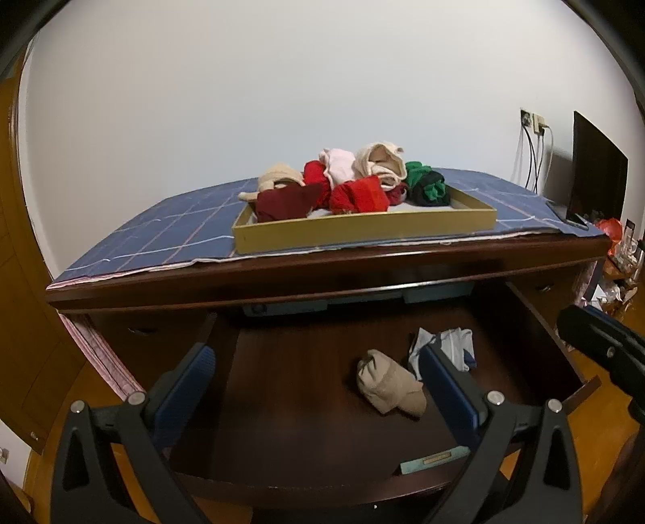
> Which is farther out, the spot at (439, 96) or the blue checked cloth at (169, 238)? Use a full sentence.
Comparing the blue checked cloth at (169, 238) and the spot at (439, 96), the more distant object is the spot at (439, 96).
> the depth at the spot at (204, 243)? Use a full sentence.
The depth of the spot at (204, 243) is 28.6cm.
> does the spot at (460, 278) exceed 10cm in distance from the camera
Yes
> Compute the depth of the spot at (257, 227) in camera coordinates. Use a full sentence.
From the look of it, the spot at (257, 227) is 22.7cm from the camera.
> Tell me the distance between the camera and the spot at (496, 354). Use a full sentence.
The spot at (496, 354) sits 26.2cm from the camera.
